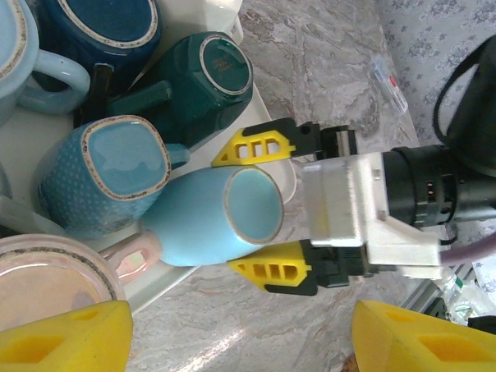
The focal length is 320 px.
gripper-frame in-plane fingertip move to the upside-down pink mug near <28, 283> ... 9.1 cm to the left and 2.1 cm down
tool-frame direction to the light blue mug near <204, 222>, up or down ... down
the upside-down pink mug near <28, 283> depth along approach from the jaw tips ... 3.8 cm
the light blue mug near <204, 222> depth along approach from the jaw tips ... 12.4 cm
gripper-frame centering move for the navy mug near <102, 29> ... 9.4 cm to the left and 8.1 cm up
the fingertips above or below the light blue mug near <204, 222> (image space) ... below
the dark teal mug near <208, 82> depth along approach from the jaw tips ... 17.0 cm
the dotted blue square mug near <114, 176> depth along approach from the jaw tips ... 10.0 cm
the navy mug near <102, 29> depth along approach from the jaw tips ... 17.1 cm
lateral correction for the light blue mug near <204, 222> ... left
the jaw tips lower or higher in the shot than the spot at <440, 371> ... higher
